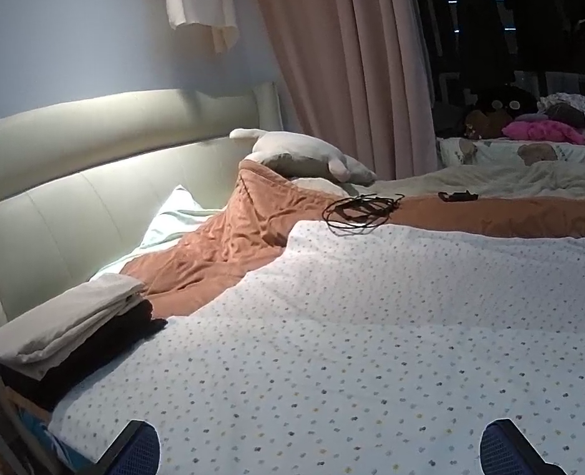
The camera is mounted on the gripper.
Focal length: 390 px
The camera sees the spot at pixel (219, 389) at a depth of 18 inches.
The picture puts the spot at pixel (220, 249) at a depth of 47 inches.
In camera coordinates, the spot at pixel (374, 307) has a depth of 25 inches.
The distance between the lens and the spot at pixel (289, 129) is 81 inches.
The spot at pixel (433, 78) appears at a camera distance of 96 inches.
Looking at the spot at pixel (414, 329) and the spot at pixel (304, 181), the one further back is the spot at pixel (304, 181).
